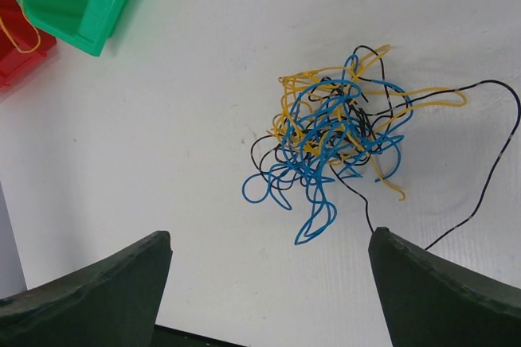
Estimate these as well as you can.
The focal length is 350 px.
Current distance from fingertips to the green plastic bin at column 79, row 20?
38.9 centimetres
